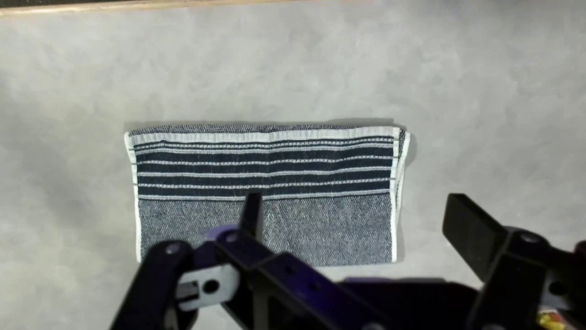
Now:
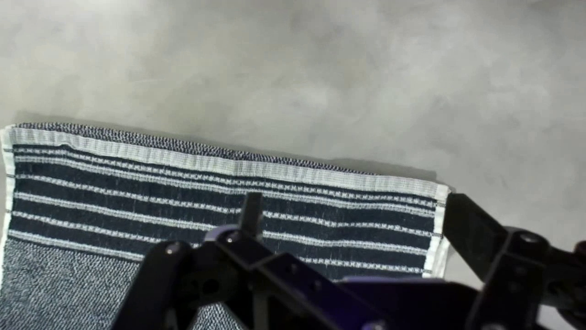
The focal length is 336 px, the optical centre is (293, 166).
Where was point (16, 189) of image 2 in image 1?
[138, 171]
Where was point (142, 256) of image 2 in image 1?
[222, 197]
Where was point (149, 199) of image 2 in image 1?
[220, 163]
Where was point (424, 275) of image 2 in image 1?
[390, 182]
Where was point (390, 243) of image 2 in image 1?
[369, 166]
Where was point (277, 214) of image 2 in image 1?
[299, 160]
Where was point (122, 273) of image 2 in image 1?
[212, 209]
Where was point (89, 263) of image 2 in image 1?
[191, 206]
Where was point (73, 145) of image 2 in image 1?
[167, 139]
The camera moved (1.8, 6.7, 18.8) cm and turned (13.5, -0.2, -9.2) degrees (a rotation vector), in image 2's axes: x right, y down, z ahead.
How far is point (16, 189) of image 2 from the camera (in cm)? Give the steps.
In image 1: (138, 171)
Lens distortion: small
With the camera's turn undone = (138, 171) rotated by (-13.5, 0.2, 9.2) degrees = (131, 226)
Parallax in x = 131 - 16 = 115 px
Pixels from centre = 131 - 293 = -162 px
Depth = (focal length * move right - pixels from centre * move ahead) / parallax = (336 * 1.8 - (-162) * 18.8) / 115 = (604.8 - (-3045.6)) / 115 = 3650.4 / 115 = 31.7 cm
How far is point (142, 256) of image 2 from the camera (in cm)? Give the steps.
In image 1: (222, 197)
Lens distortion: small
With the camera's turn undone = (222, 197) rotated by (-13.5, 0.2, 9.2) degrees = (209, 267)
Parallax in x = 209 - 142 = 67 px
Pixels from centre = 209 - 293 = -84 px
Depth = (focal length * move right - pixels from centre * move ahead) / parallax = (336 * 1.8 - (-84) * 18.8) / 67 = (604.8 - (-1579.2)) / 67 = 2184 / 67 = 32.6 cm
